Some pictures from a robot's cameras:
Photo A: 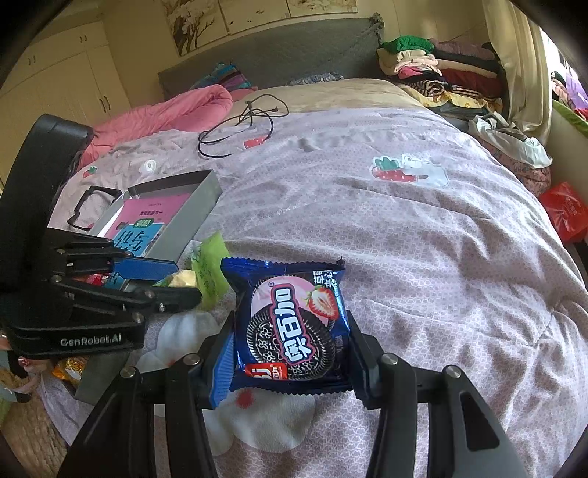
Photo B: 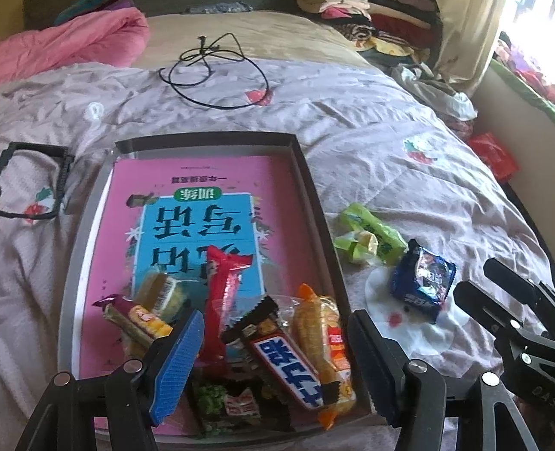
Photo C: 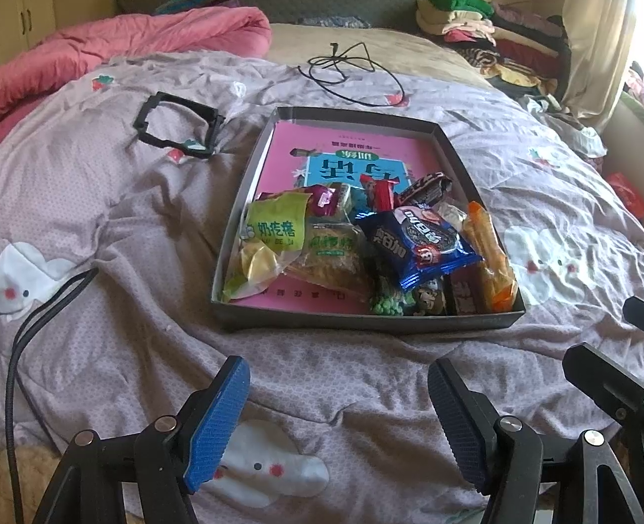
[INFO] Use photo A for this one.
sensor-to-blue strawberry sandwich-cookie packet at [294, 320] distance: 9.5 centimetres
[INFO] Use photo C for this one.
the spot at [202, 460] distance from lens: 6.5 centimetres
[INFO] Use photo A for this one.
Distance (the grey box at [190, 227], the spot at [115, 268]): 10.7 centimetres
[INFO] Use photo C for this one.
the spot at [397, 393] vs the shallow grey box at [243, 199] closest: The spot at [397, 393]
